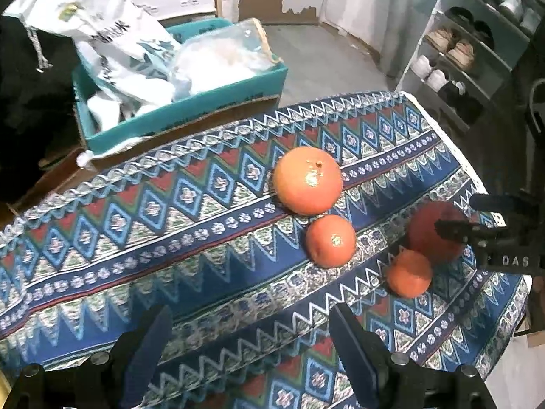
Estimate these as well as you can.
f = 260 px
the deep orange fruit at (308, 179) distance from lens: 21.8 cm
the teal crate at (181, 112) distance from lens: 34.4 cm
the deep orange fruit at (308, 179) width (real): 6.4 cm
range the deep orange fruit at (308, 179) to the teal crate at (181, 112): 23.8 cm
